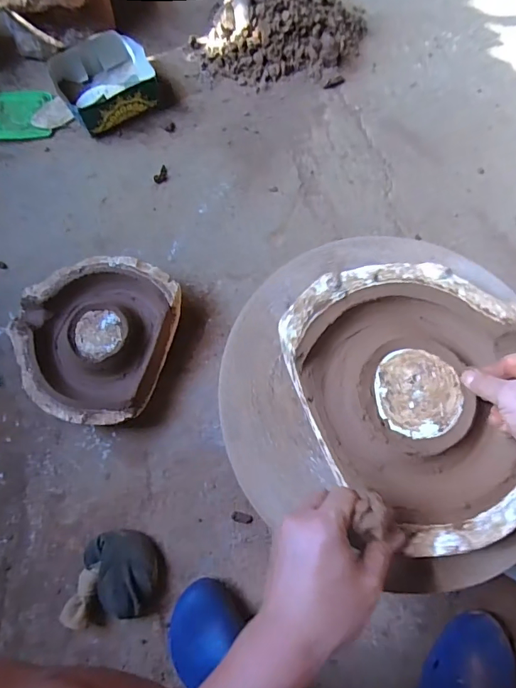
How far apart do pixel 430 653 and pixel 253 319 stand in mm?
562

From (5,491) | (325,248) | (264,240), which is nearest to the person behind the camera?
(325,248)

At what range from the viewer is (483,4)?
109.2cm

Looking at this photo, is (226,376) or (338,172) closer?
(226,376)

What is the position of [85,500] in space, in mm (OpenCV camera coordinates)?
(-291, 264, 725)

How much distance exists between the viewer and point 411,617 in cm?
67.5

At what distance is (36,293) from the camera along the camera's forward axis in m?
0.75

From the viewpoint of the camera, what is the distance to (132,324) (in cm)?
74.8

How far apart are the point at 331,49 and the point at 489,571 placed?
106.6 centimetres

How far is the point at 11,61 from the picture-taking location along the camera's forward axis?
1.02 m

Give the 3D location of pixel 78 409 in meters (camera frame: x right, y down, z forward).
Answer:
(-0.296, 0.108, 0.711)

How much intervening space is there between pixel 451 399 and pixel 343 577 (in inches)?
8.63

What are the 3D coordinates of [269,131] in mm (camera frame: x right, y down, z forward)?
(26, -474, 961)

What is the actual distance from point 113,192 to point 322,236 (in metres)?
0.45

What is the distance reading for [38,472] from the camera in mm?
736

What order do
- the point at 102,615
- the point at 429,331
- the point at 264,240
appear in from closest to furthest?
the point at 429,331 < the point at 102,615 < the point at 264,240

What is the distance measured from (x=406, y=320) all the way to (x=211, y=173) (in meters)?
0.62

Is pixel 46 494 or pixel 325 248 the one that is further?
pixel 46 494

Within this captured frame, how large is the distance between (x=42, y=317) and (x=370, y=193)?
0.69 m

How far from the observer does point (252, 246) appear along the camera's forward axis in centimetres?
87.4

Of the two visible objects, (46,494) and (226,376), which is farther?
(46,494)

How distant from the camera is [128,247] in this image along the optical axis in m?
0.87

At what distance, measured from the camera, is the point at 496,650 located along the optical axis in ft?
1.99
